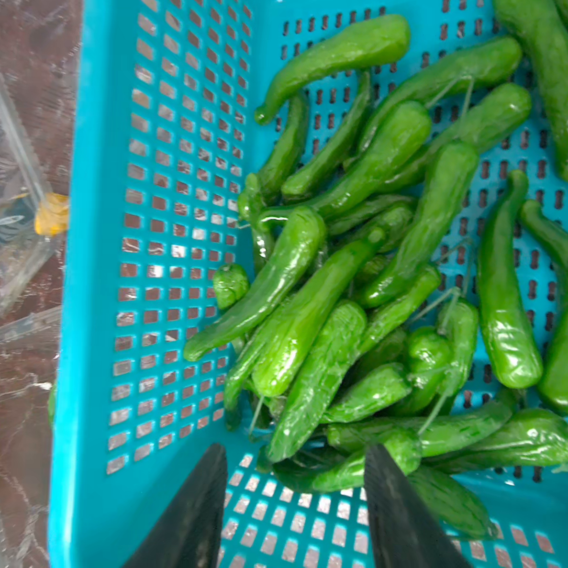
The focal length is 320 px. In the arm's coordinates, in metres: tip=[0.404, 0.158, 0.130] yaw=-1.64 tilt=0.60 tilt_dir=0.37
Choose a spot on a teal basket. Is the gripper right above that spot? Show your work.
Teal basket: at (182, 56)
Where the gripper would land: (330, 401)
Offset right in the picture ≈ -0.075 m
Offset up in the picture ≈ 0.163 m
Picture right, in the arm's axes = (cos(yaw), sin(yaw)) = (cos(-1.64), sin(-1.64)) = (-0.069, -0.998)
Picture up, in the arm's axes = (-sin(yaw), cos(yaw)) = (0.998, -0.069)
Move = offset right × picture right + offset up × picture up = -0.075 × (-0.069, -0.998) + 0.163 × (0.998, -0.069) = (0.168, 0.064) m
Goal = tip + move = (0.404, 0.158) + (0.168, 0.064) = (0.572, 0.222) m
Length of the move = √(0.168² + 0.064²) = 0.180 m
Lined up (within 0.02 m)? 0.180 ≥ 0.02, so no
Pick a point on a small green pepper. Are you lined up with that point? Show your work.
Small green pepper: at (517, 363)
Where the gripper would land: (330, 401)
Offset right in the picture ≈ 0.085 m
Offset up in the picture ≈ 0.017 m
Picture right, in the arm's axes = (cos(yaw), sin(yaw)) = (cos(-1.64), sin(-1.64)) = (-0.069, -0.998)
Picture up, in the arm's axes = (-sin(yaw), cos(yaw)) = (0.998, -0.069)
Move = offset right × picture right + offset up × picture up = 0.085 × (-0.069, -0.998) + 0.017 × (0.998, -0.069) = (0.011, -0.086) m
Goal = tip + move = (0.404, 0.158) + (0.011, -0.086) = (0.415, 0.072) m
Length of the move = √(0.011² + (-0.086)²) = 0.087 m
Lined up (within 0.02 m)? 0.087 ≥ 0.02, so no
